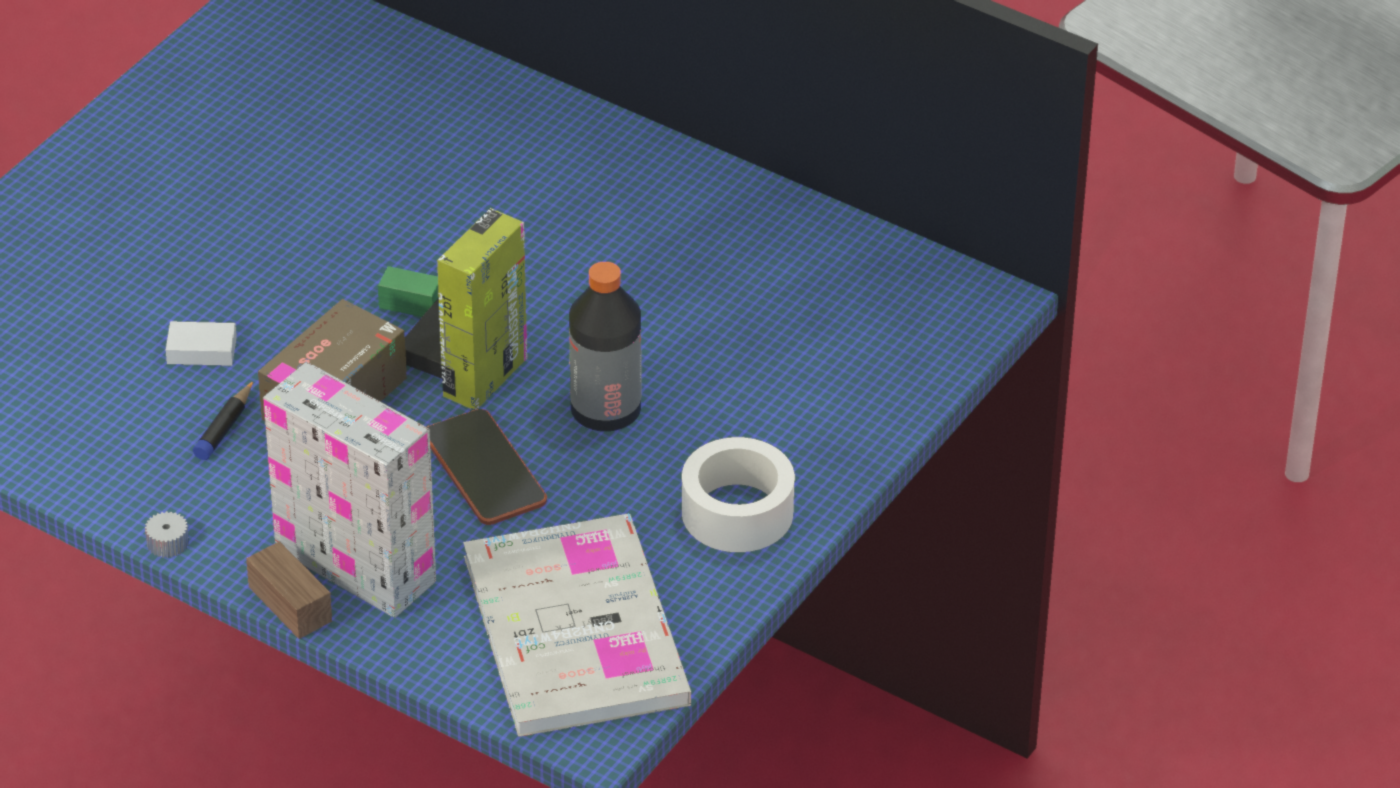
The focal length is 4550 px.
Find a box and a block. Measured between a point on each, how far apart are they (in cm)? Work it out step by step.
Box: at (201, 343), depth: about 447.0 cm
Block: at (407, 291), depth: about 451.1 cm
Gap across the image: about 20.7 cm
Depth gap = 451.1 - 447.0 = 4.1 cm
Straight-line distance = sqrt(gap across the image^2 + depth gap^2) = sqrt(20.7^2 + 4.1^2) = 21.1 cm
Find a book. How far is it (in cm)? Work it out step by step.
Pixel: (576, 625)
Edge pixels: (492, 649), (658, 599)
Span in the image = sqrt((658 - 492)^2 + (649 - 599)^2) = 173 px
Real span: about 16.5 cm
Depth = focal length * real span / span in the image = 4550 * 16.5 / 173 = 434.0 cm
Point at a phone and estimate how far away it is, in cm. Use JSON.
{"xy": [485, 467], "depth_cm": 436.4}
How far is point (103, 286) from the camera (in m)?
4.560
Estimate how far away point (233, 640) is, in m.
5.152
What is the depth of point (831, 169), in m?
4.642
